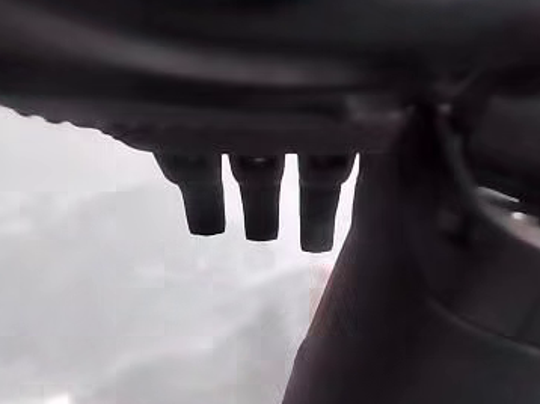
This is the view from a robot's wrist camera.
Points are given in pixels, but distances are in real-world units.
From the spot at (151,329), how far is the spot at (364,314)? Tell me briefly. roughly 39.1 cm
Give me the range from the camera to the spot at (128,376). Answer in a sentence. The camera is 43.6 cm from the spot at (128,376).
Estimate, in the real 3D scene, the distance from the spot at (128,376) to the spot at (172,330). Tell me briefly. Close to 7.2 cm.
i need the depth for the spot at (364,314)
Answer in a sentence. The depth is 6.4 cm.
Say the depth of the spot at (151,329). Tell me briefly. Roughly 42.2 cm.
Which lies at a shorter distance from the camera: the spot at (172,330) or the spot at (503,148)? Answer in a sentence. It's the spot at (503,148).
